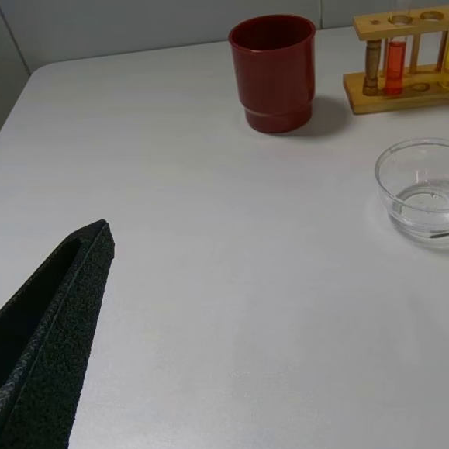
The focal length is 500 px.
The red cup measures 7.2 centimeters across.
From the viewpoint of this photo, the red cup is 47.4 centimeters away.
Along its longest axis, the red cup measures 11.4 centimeters.
